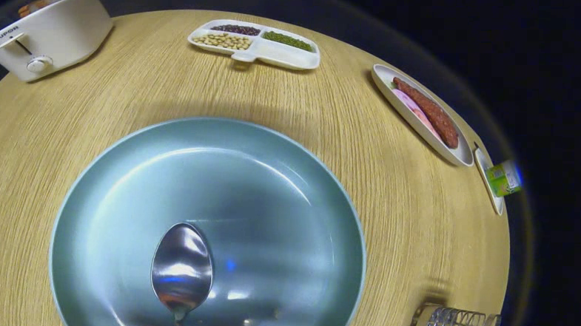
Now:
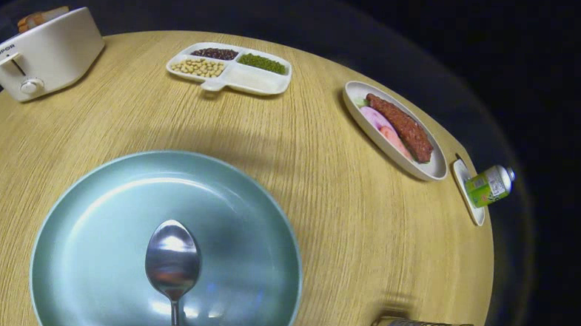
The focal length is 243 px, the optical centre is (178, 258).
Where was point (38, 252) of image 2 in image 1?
[58, 237]
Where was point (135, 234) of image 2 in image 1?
[169, 212]
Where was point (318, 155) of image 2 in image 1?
[360, 131]
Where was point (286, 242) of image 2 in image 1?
[345, 221]
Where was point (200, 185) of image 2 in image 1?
[243, 155]
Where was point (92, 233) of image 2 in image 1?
[120, 212]
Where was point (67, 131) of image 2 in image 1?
[83, 104]
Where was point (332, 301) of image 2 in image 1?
[383, 287]
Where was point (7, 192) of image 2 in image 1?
[18, 173]
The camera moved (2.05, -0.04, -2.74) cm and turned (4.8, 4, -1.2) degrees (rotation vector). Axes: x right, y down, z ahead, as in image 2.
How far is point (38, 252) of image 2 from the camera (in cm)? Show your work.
In image 1: (58, 237)
Lens distortion: too large to triangulate
Estimated depth: about 18.2 cm
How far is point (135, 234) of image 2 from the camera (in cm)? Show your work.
In image 1: (169, 212)
Lens distortion: too large to triangulate
Estimated depth: about 19.7 cm
